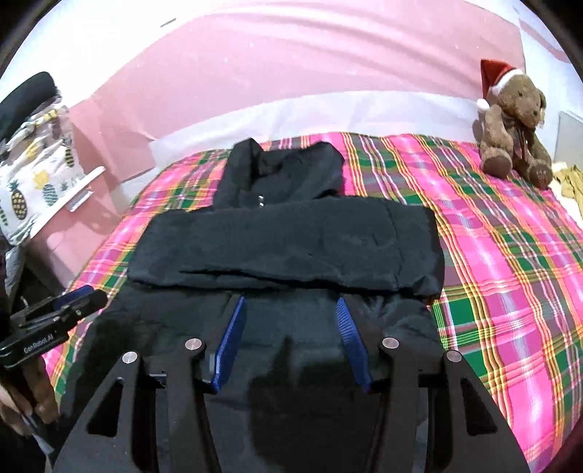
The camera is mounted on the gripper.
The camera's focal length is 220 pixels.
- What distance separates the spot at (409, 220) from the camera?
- 271 mm
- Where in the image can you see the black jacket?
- (288, 247)
